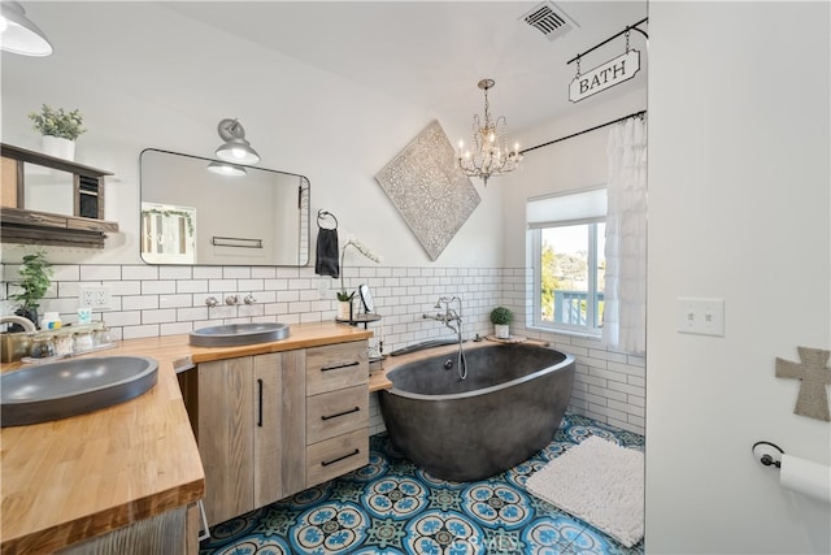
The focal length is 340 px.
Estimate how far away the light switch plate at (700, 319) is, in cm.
110.8
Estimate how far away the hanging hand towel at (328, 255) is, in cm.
239.5
